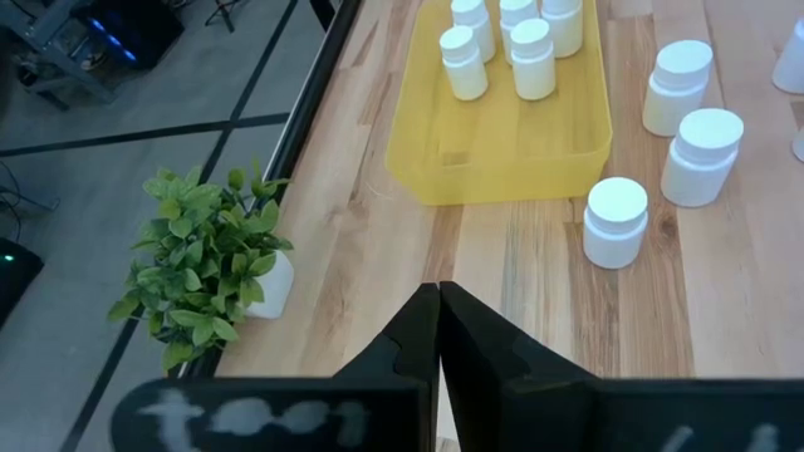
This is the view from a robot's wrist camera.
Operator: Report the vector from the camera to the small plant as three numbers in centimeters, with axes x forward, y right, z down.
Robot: [32.0, -15.4, 1.0]
